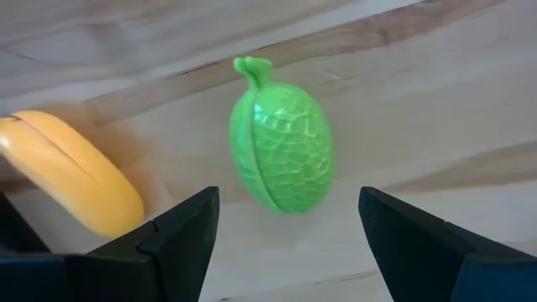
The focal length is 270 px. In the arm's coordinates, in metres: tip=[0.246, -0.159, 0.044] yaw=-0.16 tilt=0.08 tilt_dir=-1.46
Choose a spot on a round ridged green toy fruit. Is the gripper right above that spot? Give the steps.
Round ridged green toy fruit: at (280, 138)
Spot straight below the gripper: (290, 172)
Gap right in the image ≈ -0.005 m
Gap up in the image ≈ 0.016 m
Image right, in the arm's axes = (cos(yaw), sin(yaw)) = (cos(-0.16), sin(-0.16)) = (0.987, -0.159)
Image up, in the arm's axes = (-sin(yaw), cos(yaw)) = (0.159, 0.987)
Move = gap right × image right + gap up × image up = -0.005 × (0.987, -0.159) + 0.016 × (0.159, 0.987) = (-0.002, 0.017) m
Target = tip + move = (0.246, -0.159) + (-0.002, 0.017) = (0.244, -0.142) m
Length of the move = √((-0.002)² + 0.017²) = 0.017 m
Lined up (within 0.02 m)? 0.017 < 0.02, so yes
